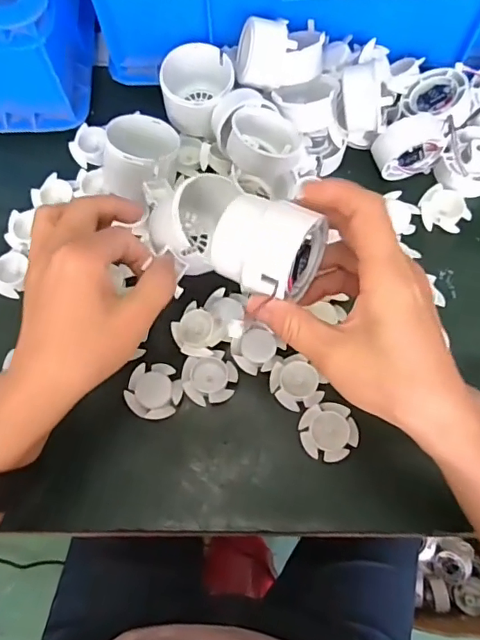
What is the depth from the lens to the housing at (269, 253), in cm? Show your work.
Edge pixels: (214, 231), (321, 263)
Real size across the line of sight ≈ 6.1 cm
Size in pixels = √((321 - 214)² + (263 - 231)²) = 112 px
Focal length ≈ 510 px
Depth = focal length × real size / size in pixels = 510 × 6.1 / 112 = 27.8 cm
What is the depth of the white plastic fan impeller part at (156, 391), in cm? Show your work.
Edge pixels: (123, 391), (182, 391)
Real size across the line of sight ≈ 4.4 cm
Size in pixels = 182 - 123 = 59 px
Depth = focal length × real size / size in pixels = 510 × 4.4 / 59 = 38.0 cm
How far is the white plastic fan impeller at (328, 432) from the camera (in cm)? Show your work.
Edge pixels: (299, 432), (358, 432)
Real size across the line of sight ≈ 4.3 cm
Size in pixels = 358 - 299 = 59 px
Depth = focal length × real size / size in pixels = 510 × 4.3 / 59 = 37.2 cm
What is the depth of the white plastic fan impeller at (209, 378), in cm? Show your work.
Edge pixels: (181, 377), (238, 377)
Real size across the line of sight ≈ 4.3 cm
Size in pixels = 238 - 181 = 57 px
Depth = focal length × real size / size in pixels = 510 × 4.3 / 57 = 38.5 cm
